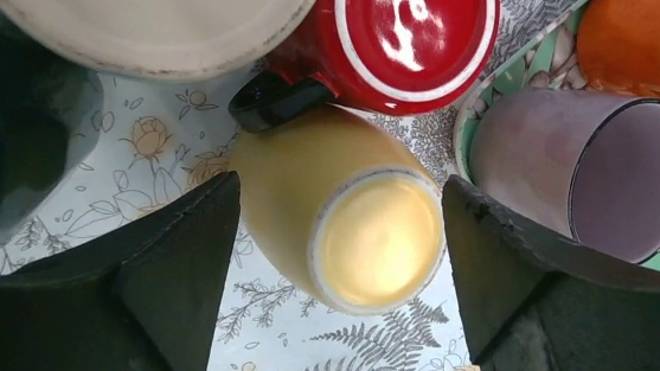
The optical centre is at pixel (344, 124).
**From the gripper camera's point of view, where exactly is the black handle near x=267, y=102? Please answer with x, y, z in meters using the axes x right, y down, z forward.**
(-0.031, -0.009, 0.189)

